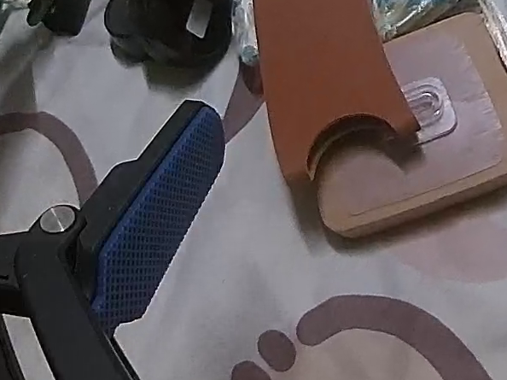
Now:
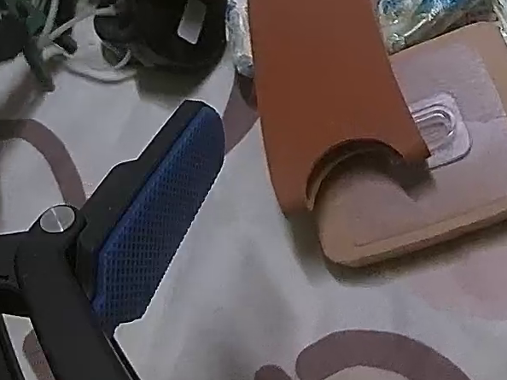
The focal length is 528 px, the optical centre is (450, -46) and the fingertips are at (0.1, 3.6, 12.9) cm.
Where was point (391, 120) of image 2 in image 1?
[385, 99]
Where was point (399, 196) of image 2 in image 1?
[391, 170]
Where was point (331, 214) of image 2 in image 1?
[330, 186]
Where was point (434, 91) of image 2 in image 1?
[424, 75]
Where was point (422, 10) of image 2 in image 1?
[413, 3]
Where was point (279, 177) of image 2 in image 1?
[283, 150]
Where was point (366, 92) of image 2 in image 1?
[362, 75]
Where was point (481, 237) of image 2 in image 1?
[465, 208]
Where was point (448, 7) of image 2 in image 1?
out of view
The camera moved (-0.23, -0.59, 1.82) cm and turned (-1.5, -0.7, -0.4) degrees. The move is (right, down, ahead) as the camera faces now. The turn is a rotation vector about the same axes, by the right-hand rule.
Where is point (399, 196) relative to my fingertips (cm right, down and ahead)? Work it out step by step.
In image 1: (391, 170)
Lens distortion: too large to triangulate
Estimated depth ~ 14.0 cm
Right of the camera ~ -1.5 cm
Down from the camera ~ 7.0 cm
Offset = (right, down, depth) - fingertips = (-1.5, 7.0, 14.0) - (0.1, 3.6, 12.9) = (-1.6, 3.4, 1.1) cm
Between the fingers? no
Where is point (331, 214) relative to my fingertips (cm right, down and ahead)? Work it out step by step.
In image 1: (330, 186)
Lens distortion: too large to triangulate
Estimated depth ~ 13.8 cm
Right of the camera ~ -3.5 cm
Down from the camera ~ 7.6 cm
Offset = (right, down, depth) - fingertips = (-3.5, 7.6, 13.8) - (0.1, 3.6, 12.9) = (-3.6, 4.0, 0.9) cm
Between the fingers? no
